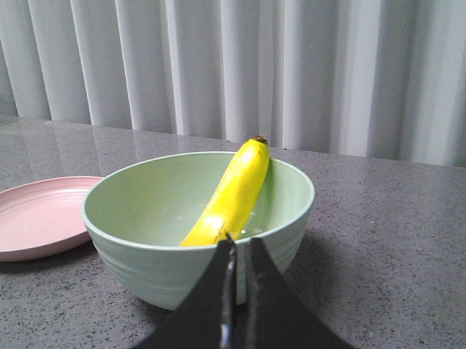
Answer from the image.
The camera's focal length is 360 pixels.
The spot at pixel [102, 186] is 0.09 m above the table.
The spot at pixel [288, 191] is 0.07 m above the table.
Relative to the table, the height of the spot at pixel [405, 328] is 0.00 m.
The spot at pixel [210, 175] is 0.07 m above the table.
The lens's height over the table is 0.22 m.
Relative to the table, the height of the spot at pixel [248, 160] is 0.10 m.
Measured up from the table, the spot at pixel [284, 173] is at 0.09 m.
